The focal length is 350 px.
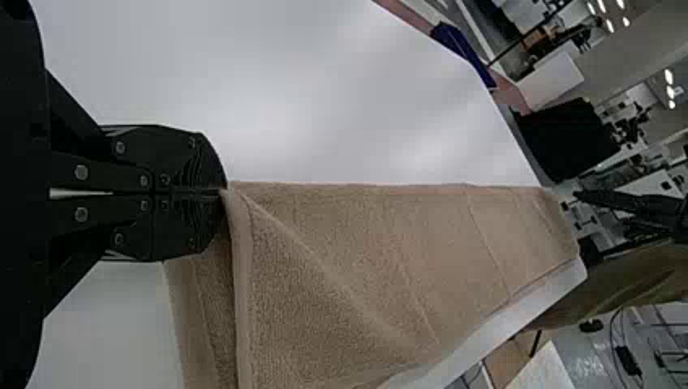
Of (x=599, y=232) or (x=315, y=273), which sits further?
(x=599, y=232)

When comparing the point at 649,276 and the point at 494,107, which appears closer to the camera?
the point at 494,107

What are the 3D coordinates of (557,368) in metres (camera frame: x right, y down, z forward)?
(1.272, 1.052, 2.077)

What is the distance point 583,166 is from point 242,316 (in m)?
5.381

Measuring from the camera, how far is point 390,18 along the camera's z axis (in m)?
0.672

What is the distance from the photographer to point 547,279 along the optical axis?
1.880ft

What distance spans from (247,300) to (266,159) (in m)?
0.120

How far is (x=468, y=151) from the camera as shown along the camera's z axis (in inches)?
24.14

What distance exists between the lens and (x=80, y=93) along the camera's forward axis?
8.27 inches

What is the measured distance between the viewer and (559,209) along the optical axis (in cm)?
73.1

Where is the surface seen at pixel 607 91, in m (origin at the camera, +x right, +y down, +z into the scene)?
(4.348, -1.678, 5.741)

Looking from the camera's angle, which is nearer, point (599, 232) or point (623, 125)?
point (599, 232)

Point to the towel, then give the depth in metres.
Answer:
[357, 260], 0.294 metres

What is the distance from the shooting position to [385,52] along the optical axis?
57.0cm

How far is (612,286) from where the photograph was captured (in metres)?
1.382

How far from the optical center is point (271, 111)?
31.9 cm

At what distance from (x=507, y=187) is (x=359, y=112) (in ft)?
1.172

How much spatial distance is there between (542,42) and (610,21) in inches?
42.38
